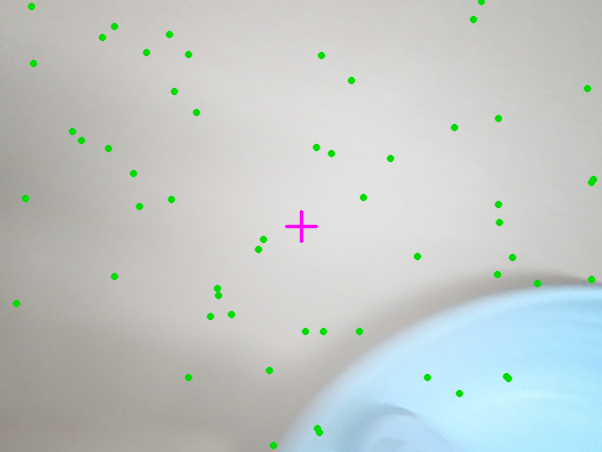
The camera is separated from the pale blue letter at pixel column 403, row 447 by 219 mm.
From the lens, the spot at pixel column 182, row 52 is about 210 mm away.
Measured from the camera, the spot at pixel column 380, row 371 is 209 mm away.
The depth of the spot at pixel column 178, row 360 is 219 mm.
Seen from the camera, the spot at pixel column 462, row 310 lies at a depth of 204 mm.
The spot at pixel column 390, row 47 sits 216 mm from the camera.
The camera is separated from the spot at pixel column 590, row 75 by 222 mm.
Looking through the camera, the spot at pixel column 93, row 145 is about 210 mm away.
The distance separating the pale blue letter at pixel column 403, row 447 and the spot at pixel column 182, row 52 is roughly 141 mm.
